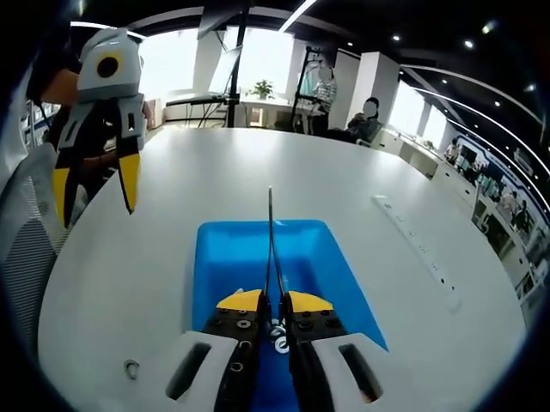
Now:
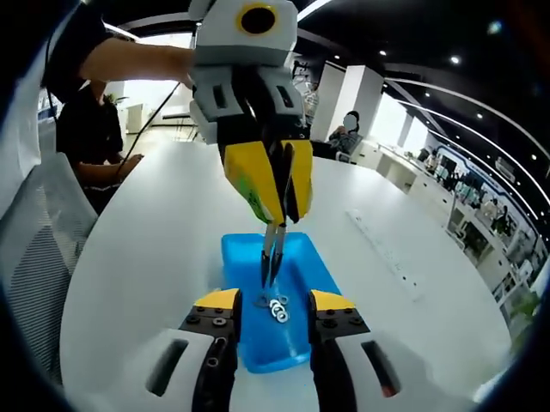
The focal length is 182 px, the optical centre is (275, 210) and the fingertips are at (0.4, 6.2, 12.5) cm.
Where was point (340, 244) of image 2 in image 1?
[368, 235]
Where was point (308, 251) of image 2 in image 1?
[326, 241]
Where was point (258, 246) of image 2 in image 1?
[265, 236]
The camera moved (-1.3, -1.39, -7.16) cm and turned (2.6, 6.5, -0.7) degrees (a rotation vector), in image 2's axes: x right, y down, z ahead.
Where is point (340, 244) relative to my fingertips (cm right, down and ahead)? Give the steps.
Match in image 1: (368, 235)
Lens distortion: small
Without the rotation = (368, 235) rotated by (-2.6, -6.5, 0.7) degrees = (344, 243)
Parallax in x = 344 - 340 = 4 px, too small to triangulate
Depth by eye ≈ 34.3 cm
Right of the camera ≈ 13.0 cm
Down from the camera ≈ 6.8 cm
Offset = (right, down, depth) - fingertips = (13.0, 6.8, 34.3) - (0.4, 6.2, 12.5) = (12.6, 0.6, 21.8) cm
Between the fingers? no
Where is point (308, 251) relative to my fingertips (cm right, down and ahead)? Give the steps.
Match in image 1: (326, 241)
Lens distortion: small
Without the rotation = (326, 241) rotated by (-2.6, -6.5, 0.7) degrees = (304, 249)
Parallax in x = 304 - 308 = -4 px, too small to triangulate
Depth by eye ≈ 24.6 cm
Right of the camera ≈ 4.6 cm
Down from the camera ≈ 5.7 cm
Offset = (right, down, depth) - fingertips = (4.6, 5.7, 24.6) - (0.4, 6.2, 12.5) = (4.2, -0.5, 12.1) cm
Between the fingers? no
